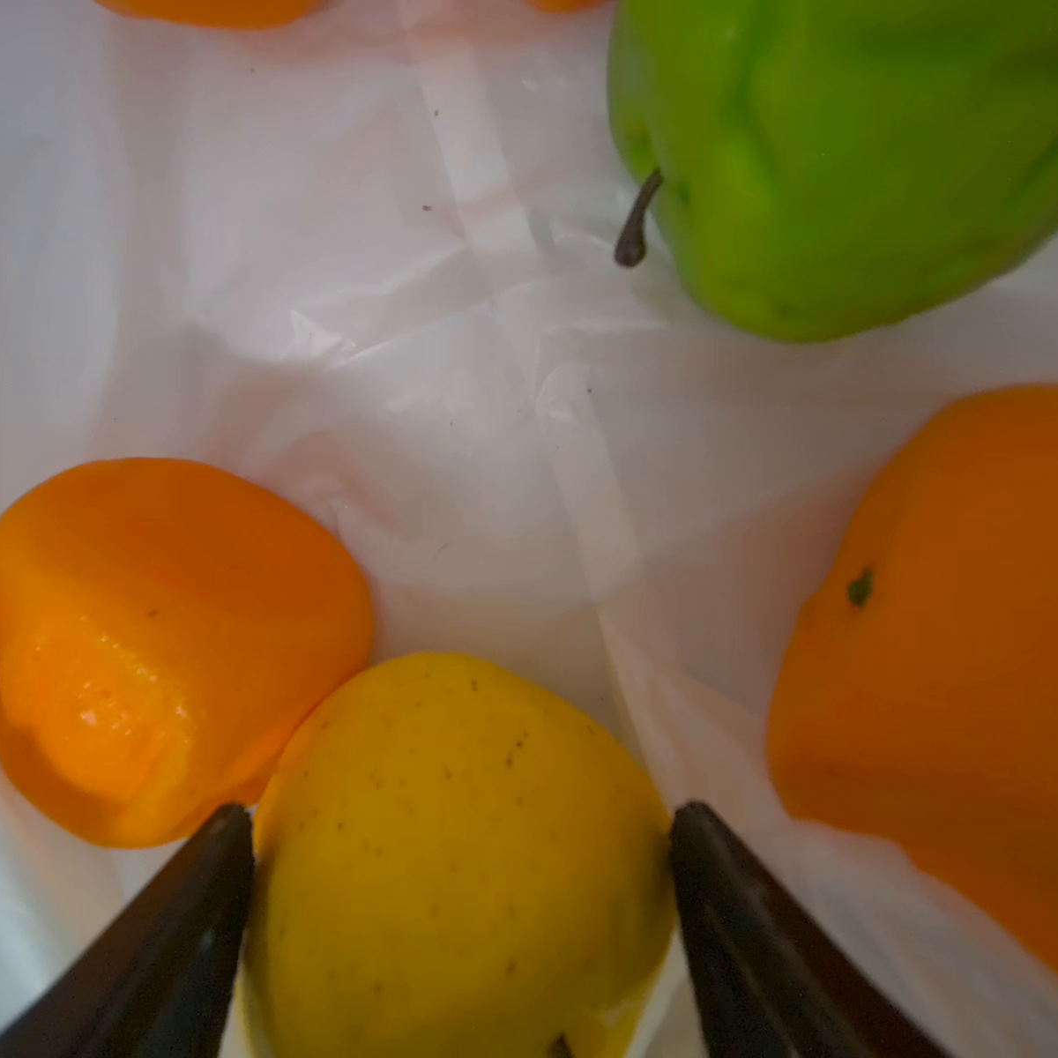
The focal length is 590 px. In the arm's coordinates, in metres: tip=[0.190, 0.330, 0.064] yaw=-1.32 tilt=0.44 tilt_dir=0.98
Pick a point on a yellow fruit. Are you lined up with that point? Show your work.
Yellow fruit: at (458, 879)
Going straight down, the gripper lands at: (448, 839)
Gap right in the picture ≈ 0.007 m
Gap up in the picture ≈ 0.008 m (measured in the arm's xy plane; from this camera angle, the point appears below the landing spot)
Picture right, in the arm's axes = (cos(yaw), sin(yaw)) = (cos(-1.32), sin(-1.32)) = (0.248, -0.969)
Picture up, in the arm's axes = (-sin(yaw), cos(yaw)) = (0.969, 0.248)
Move = gap right × picture right + gap up × picture up = 0.007 × (0.248, -0.969) + 0.008 × (0.969, 0.248) = (0.009, -0.005) m
Goal = tip + move = (0.190, 0.330) + (0.009, -0.005) = (0.199, 0.325) m
Distance to move = √(0.009² + (-0.005)²) = 0.010 m
Lined up (within 0.02 m)? 0.010 < 0.02, so yes
